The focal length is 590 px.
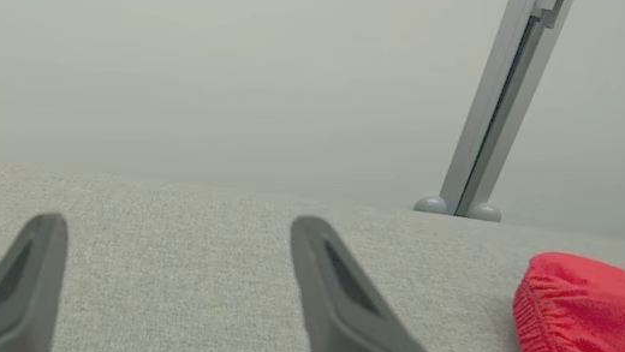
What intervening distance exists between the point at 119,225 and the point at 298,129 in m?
0.408

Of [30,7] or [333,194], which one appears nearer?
[30,7]

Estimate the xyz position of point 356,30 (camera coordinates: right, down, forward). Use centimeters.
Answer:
(4.8, -17.0, 71.7)

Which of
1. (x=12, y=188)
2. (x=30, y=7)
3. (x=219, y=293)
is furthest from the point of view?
(x=30, y=7)

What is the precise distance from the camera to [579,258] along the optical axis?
1.192 ft

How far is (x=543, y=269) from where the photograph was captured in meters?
0.352

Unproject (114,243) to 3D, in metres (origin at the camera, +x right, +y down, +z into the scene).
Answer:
(-0.126, 0.043, 0.364)

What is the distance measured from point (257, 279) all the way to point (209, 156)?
441mm

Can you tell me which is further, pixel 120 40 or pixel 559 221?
pixel 559 221

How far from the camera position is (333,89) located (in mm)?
747

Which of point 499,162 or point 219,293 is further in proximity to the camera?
point 499,162

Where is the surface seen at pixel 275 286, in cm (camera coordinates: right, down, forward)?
(-2.2, 6.6, 35.5)

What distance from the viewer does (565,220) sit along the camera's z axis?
0.860 m

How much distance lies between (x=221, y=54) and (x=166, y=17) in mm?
80

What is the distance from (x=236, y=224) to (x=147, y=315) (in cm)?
12.1

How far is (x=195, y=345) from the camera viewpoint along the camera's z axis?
0.294 metres

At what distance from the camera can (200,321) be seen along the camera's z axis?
12.28 inches

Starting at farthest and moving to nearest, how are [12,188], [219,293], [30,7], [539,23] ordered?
[539,23], [30,7], [12,188], [219,293]

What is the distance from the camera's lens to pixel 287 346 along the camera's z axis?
0.308 meters

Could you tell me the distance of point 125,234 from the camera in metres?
0.375

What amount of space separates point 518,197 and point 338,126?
264 mm

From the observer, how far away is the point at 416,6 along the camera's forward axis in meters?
0.712

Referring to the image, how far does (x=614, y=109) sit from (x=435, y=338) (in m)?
0.567
